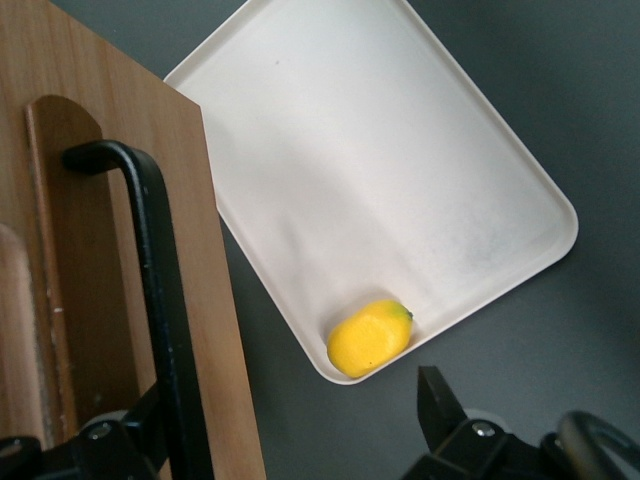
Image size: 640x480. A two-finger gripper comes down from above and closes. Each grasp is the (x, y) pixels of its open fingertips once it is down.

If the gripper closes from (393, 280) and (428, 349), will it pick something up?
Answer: No

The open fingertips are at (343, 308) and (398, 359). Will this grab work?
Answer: Yes

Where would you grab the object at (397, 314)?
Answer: [[350, 301], [394, 366]]

